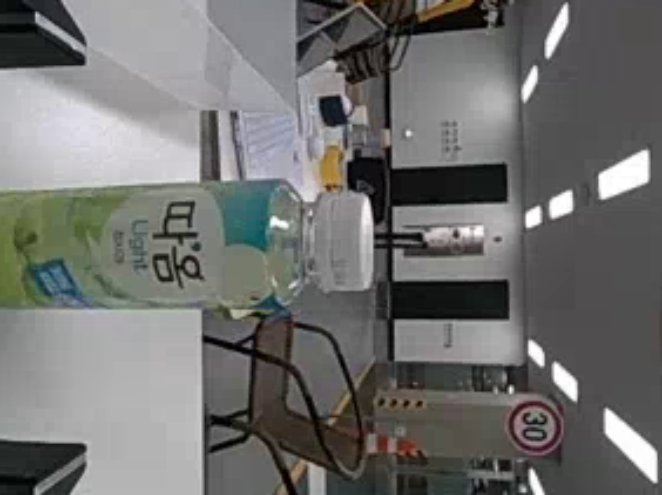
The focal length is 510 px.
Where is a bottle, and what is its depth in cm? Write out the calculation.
Pixel: (146, 247)
Edge pixels: (161, 186), (161, 306)
Size in the image = 306 - 186 = 120 px
True size ≈ 5.0 cm
Depth = focal length · true size / size in the image = 510 · 5.0 / 120 = 21.2 cm
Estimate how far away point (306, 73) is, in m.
1.204
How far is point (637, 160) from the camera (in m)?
4.212
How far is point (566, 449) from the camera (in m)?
5.982
